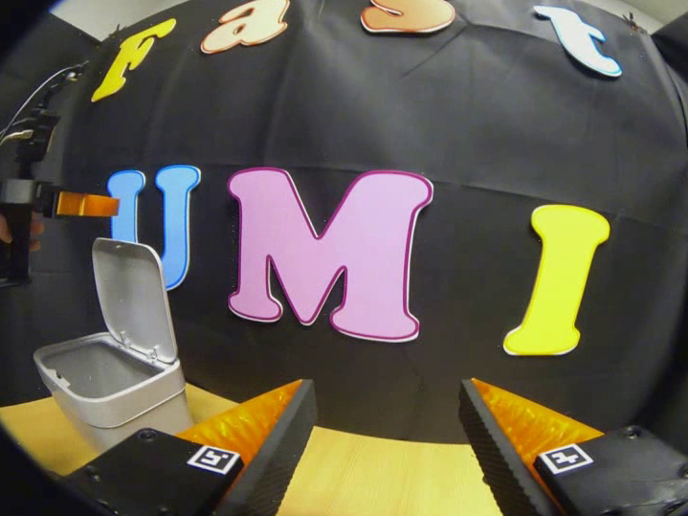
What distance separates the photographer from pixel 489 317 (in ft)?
1.439

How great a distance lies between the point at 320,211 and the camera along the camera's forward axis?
0.463 metres

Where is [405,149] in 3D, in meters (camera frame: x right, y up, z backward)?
(0.089, 0.186, -0.427)

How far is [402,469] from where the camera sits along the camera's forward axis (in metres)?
0.448

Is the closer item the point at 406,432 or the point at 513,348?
the point at 513,348

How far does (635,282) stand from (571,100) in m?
0.401

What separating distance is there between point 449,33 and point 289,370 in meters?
0.786

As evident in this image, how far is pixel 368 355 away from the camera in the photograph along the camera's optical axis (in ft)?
1.630

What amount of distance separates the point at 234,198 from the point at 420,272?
13.42 inches

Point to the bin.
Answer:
(115, 390)

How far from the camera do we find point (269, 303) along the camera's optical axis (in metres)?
0.515

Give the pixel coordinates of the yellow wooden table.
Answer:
(378,514)

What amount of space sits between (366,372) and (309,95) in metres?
0.558

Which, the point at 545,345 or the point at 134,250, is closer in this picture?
the point at 134,250

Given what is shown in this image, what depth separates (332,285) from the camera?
479 mm

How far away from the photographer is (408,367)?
486mm

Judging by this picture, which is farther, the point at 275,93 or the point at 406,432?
the point at 406,432

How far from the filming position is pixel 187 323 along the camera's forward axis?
1.907ft

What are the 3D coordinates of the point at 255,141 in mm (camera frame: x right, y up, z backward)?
(-160, 226, -477)
